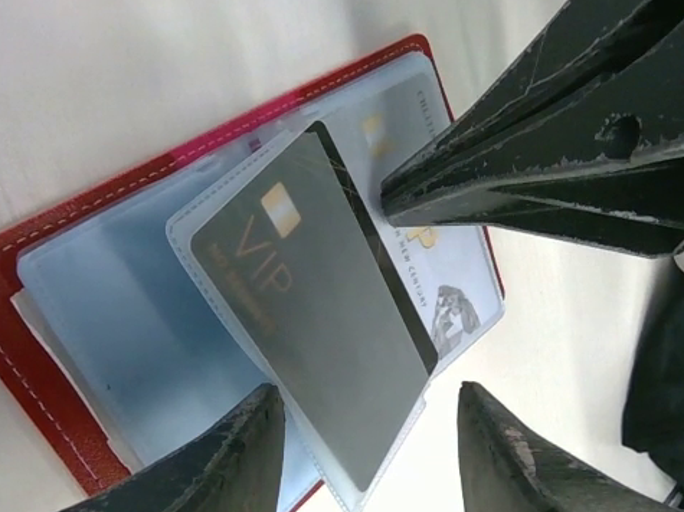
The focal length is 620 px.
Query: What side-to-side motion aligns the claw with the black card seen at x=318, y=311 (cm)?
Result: 1.3 centimeters left
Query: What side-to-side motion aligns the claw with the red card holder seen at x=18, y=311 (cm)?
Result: 7.2 centimeters left
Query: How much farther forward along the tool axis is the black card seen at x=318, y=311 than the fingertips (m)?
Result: 0.027 meters
